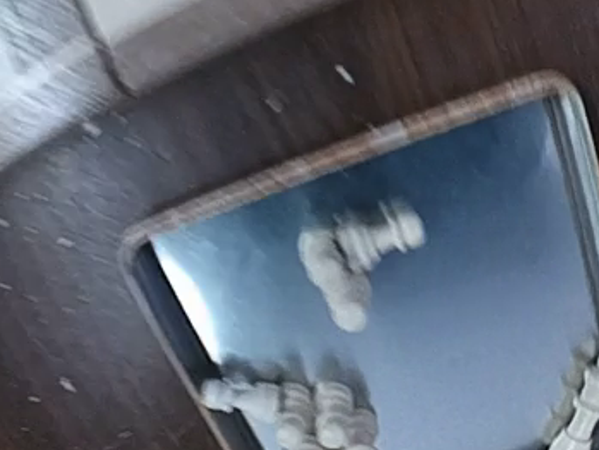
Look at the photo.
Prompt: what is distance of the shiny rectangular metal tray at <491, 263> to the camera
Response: 20.8 centimeters

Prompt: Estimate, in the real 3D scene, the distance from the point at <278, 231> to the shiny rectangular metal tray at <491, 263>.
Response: 7.9 centimeters

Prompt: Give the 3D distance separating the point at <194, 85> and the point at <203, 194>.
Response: 3.8 centimeters

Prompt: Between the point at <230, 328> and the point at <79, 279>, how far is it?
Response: 6.2 centimeters

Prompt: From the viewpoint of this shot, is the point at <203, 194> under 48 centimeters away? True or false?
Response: true

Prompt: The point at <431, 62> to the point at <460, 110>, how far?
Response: 1.9 centimeters

